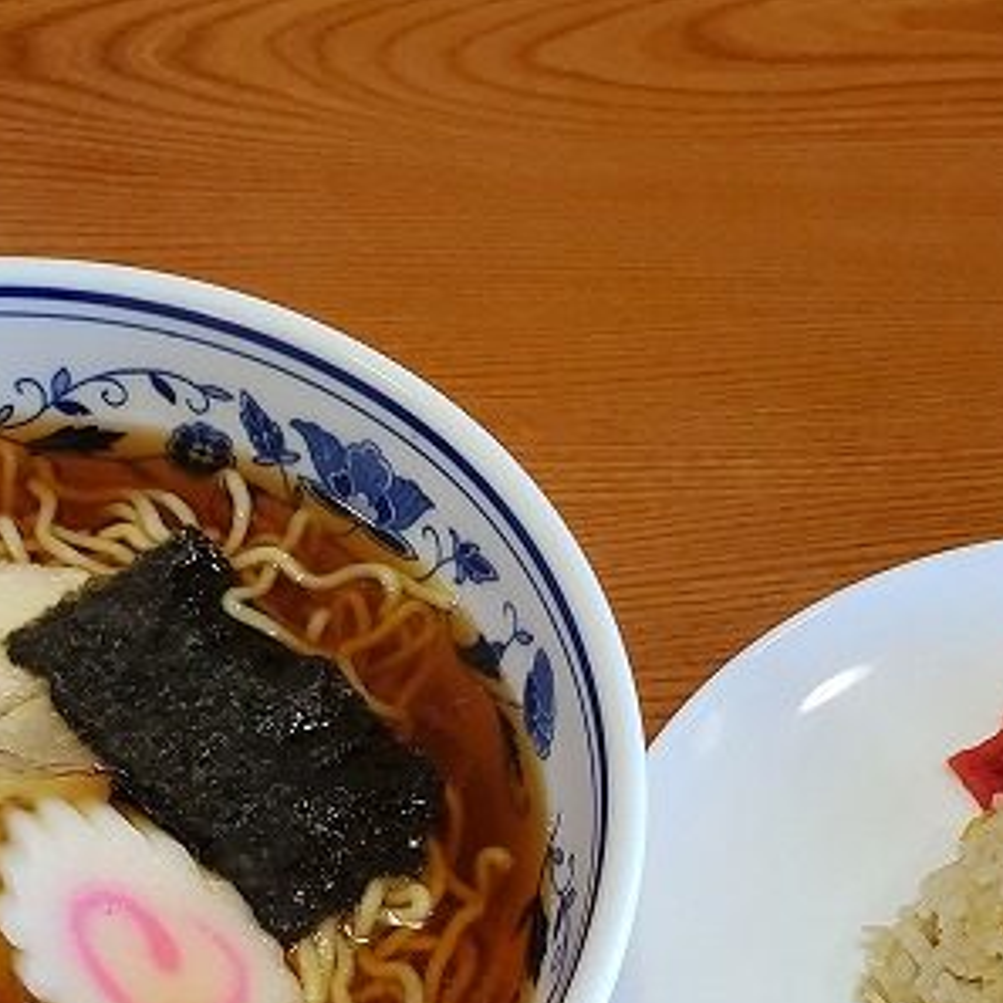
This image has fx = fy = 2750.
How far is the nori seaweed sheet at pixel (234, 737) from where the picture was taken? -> 14.6 in
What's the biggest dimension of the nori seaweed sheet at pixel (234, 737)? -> 2.3 in
